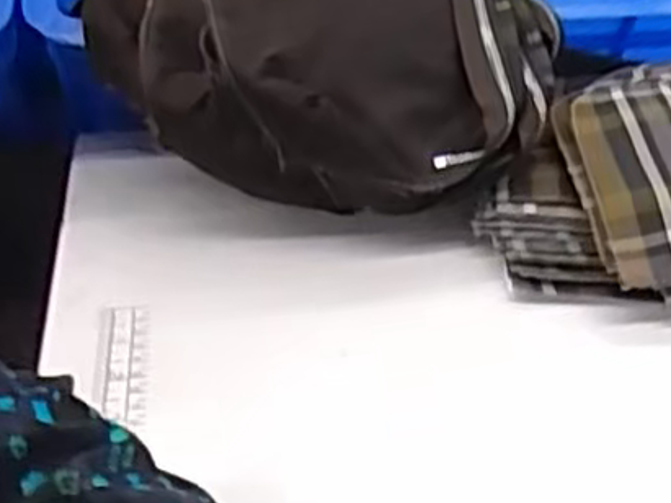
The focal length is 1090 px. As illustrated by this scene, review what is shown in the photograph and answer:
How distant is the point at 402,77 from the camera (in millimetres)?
557

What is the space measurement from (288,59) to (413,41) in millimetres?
75

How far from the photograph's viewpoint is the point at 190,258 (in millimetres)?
553

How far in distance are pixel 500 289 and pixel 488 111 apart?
0.096 m

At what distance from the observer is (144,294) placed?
533 millimetres

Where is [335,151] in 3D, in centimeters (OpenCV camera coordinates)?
(0.1, -4.8, 52.8)

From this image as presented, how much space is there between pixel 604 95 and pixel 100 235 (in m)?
0.274

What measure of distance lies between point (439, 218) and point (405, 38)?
3.92 inches

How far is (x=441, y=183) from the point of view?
1.780ft

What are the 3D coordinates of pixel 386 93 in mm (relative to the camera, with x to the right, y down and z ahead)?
(26, -78, 545)

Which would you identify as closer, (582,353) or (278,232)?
(582,353)

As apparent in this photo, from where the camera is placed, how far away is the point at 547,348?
20.07 inches

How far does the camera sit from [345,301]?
0.522m

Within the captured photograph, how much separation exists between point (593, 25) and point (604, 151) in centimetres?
11.6

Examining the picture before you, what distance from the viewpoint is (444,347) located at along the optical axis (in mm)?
516

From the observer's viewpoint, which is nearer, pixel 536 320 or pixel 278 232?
pixel 536 320

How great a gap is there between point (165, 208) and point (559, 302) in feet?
0.690

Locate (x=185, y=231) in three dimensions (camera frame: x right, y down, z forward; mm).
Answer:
(-76, -10, 567)

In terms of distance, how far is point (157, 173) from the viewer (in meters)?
0.602

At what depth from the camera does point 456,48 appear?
1.903 ft
